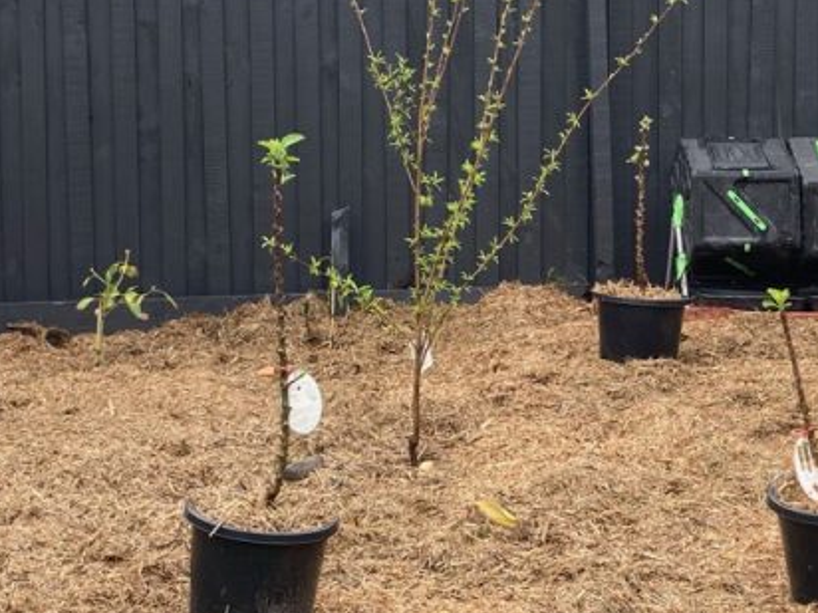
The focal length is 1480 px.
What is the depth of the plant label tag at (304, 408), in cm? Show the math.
Edge pixels: (304, 370), (304, 437)
Real size ≈ 17.6 cm
Size in the image = 437 - 370 = 67 px
Distance from the camera = focal length * real size / size in the image = 1480 * 17.6 / 67 = 388.8 cm
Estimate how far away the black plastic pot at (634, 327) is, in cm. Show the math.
Edge pixels: (597, 327), (682, 327)
Real size ≈ 33.4 cm
Size in the image = 682 - 597 = 85 px
Distance from the camera = focal length * real size / size in the image = 1480 * 33.4 / 85 = 581.6 cm
